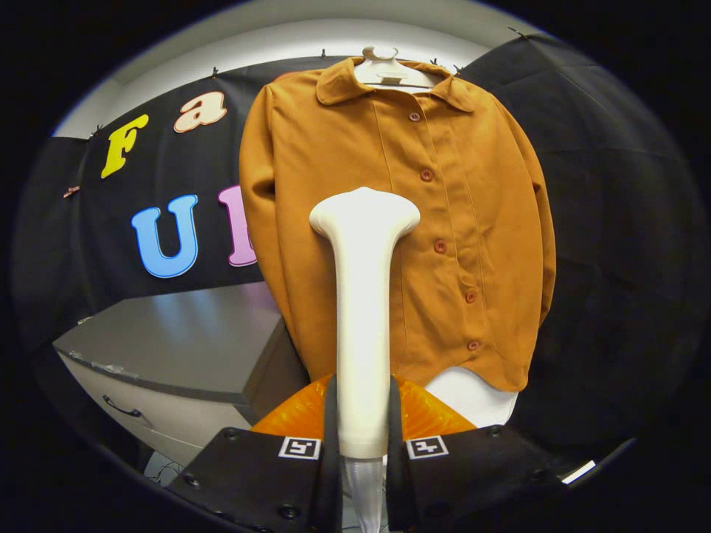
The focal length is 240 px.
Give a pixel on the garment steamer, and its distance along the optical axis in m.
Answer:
(364, 296), 0.136 m

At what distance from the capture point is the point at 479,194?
272 millimetres

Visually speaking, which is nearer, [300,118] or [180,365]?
[180,365]

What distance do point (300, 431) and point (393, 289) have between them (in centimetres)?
21.6

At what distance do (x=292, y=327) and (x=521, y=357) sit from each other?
1.159 ft

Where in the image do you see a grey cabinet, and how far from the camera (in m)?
[182,344], 0.200 m

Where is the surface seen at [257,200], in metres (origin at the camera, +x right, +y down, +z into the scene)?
(-0.112, -0.087, 0.252)

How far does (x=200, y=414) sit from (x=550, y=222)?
53.8cm

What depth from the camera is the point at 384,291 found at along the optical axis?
14.4 cm

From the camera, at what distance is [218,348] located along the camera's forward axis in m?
0.194

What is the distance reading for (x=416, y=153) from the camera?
0.257 m

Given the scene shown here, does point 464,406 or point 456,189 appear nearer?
point 456,189

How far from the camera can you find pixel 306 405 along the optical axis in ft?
0.320

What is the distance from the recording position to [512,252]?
28.2 centimetres

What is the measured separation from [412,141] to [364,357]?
27.7cm

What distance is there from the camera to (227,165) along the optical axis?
0.701m

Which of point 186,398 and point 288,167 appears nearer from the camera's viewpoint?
point 186,398

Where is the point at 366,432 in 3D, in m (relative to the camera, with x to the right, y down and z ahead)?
(0.005, 0.093, 0.091)

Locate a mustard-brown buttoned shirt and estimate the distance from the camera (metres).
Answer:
(456, 222), 0.271 metres

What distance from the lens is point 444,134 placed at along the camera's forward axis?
260mm

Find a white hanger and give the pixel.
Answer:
(384, 68)
